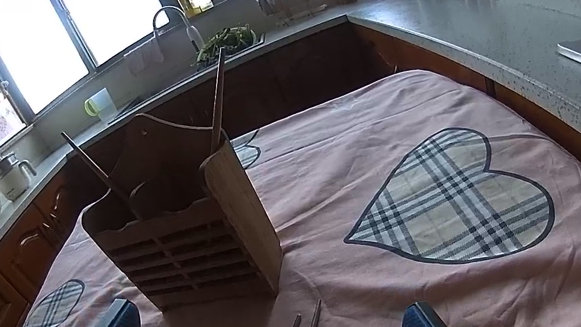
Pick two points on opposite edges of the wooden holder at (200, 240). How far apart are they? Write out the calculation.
Physical span ≈ 18.5 cm
Opposite edges: (126, 127), (216, 299)
Span in pixels = √((216 - 126)² + (299 - 127)²) = 194 px
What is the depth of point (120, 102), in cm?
187.9
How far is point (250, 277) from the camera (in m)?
0.302
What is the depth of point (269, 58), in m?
1.271
